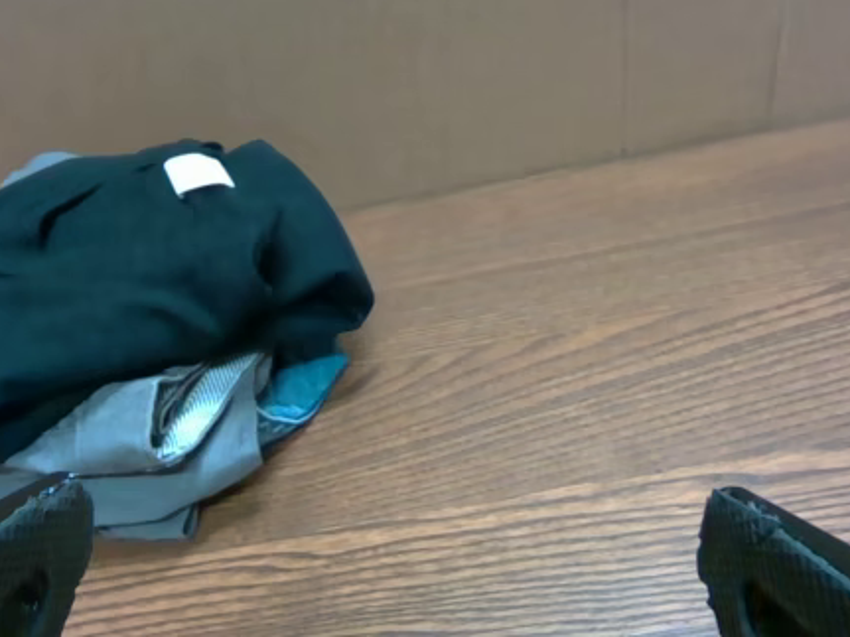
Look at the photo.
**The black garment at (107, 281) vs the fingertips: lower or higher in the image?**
The black garment at (107, 281) is higher in the image.

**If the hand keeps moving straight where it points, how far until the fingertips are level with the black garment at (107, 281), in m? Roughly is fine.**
0.20 meters.

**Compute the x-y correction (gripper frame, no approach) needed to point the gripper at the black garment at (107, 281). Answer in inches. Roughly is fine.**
Move 5 inches left and 2 inches down.

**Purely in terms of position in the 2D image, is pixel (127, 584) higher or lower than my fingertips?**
Pixel (127, 584) is lower in the 2D image.

